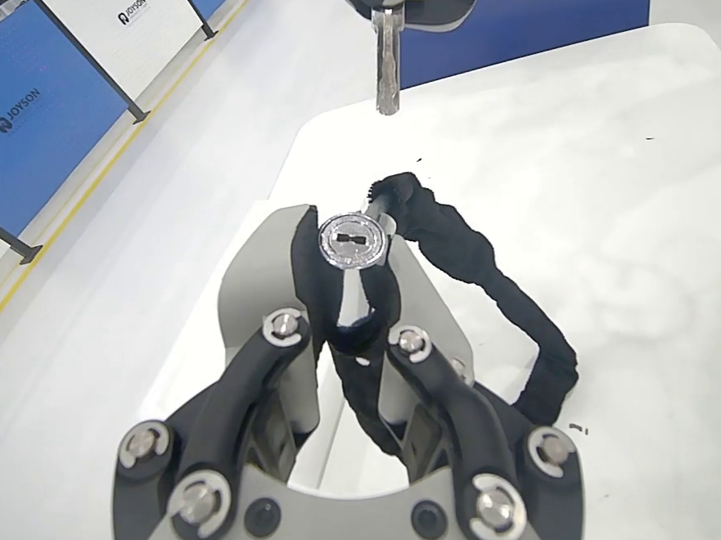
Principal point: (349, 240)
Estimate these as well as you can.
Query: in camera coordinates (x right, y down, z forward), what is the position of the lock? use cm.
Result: (0.1, -0.1, 10.6)
